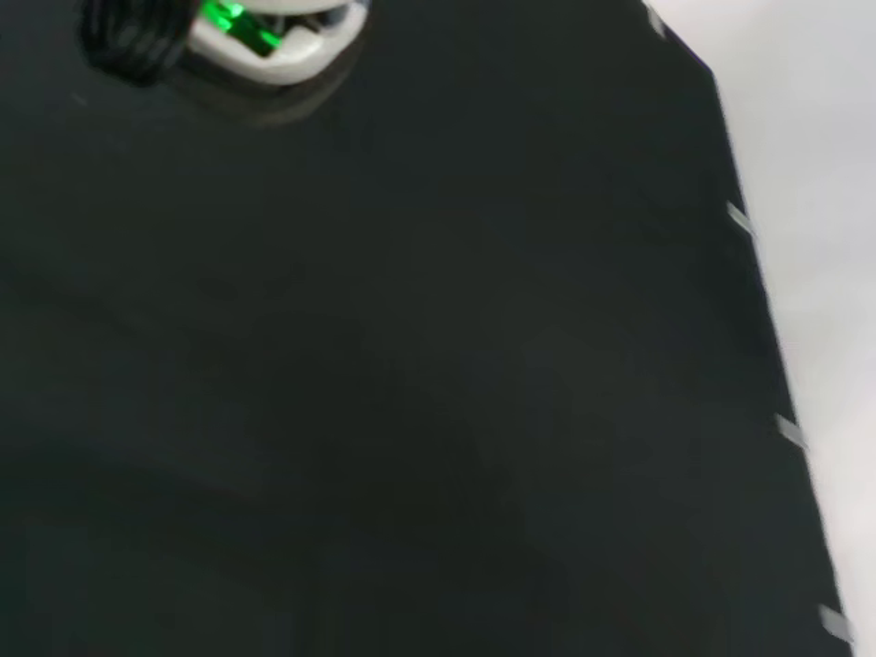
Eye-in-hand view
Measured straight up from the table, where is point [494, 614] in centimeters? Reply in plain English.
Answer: Its height is 0.0 centimetres.
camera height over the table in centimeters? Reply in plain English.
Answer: The camera is at 30.6 centimetres.
